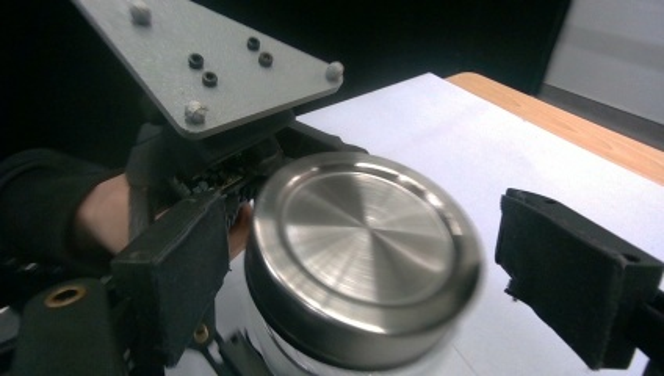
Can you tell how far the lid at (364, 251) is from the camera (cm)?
Roughly 8.7 cm from the viewpoint.
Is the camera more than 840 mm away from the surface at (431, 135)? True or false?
false
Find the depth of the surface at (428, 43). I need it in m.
The surface at (428, 43) sits about 1.171 m away.
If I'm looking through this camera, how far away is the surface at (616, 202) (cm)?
Somewhere near 34.9 cm.
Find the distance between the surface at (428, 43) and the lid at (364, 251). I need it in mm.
approx 1244 mm
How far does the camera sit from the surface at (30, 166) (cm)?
That's 22.5 cm.
